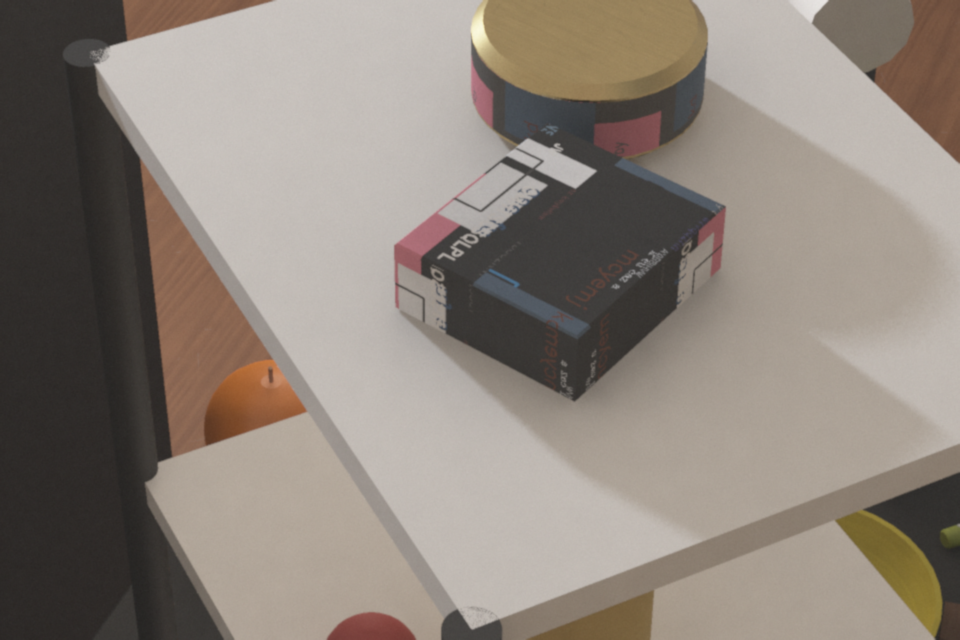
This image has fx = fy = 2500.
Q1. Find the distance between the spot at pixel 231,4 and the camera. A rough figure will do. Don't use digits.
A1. Two hundred eighty-nine centimetres

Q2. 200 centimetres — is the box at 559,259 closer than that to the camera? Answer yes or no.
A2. Yes

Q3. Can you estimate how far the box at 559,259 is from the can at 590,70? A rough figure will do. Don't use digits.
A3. Ten centimetres

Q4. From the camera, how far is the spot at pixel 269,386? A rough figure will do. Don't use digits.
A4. One hundred thirty-six centimetres

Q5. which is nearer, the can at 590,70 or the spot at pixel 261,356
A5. The can at 590,70

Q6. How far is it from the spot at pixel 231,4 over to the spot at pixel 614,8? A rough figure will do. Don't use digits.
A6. Two hundred four centimetres

